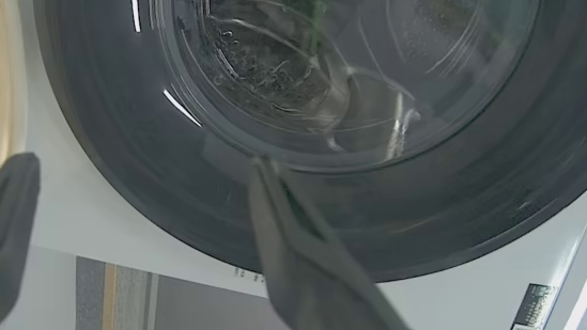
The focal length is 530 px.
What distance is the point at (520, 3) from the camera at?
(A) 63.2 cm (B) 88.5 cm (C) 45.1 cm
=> (C) 45.1 cm
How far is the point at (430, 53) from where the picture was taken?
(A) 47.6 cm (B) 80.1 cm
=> (A) 47.6 cm
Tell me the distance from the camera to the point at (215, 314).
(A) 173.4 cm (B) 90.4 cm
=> (A) 173.4 cm
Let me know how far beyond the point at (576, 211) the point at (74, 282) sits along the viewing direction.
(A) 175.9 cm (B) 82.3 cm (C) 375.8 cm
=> (B) 82.3 cm
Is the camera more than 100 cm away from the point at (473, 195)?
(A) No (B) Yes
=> (A) No
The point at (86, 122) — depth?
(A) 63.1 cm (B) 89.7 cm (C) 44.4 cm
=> (C) 44.4 cm
